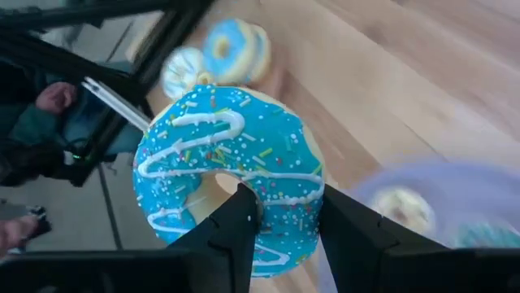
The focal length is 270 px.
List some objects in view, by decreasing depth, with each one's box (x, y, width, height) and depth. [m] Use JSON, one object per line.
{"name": "white frosted donut", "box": [162, 47, 50, 54], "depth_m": 0.366}
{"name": "white frosted donut", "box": [370, 186, 65, 49], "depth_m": 0.223}
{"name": "purple plate", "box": [349, 161, 171, 86], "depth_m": 0.209}

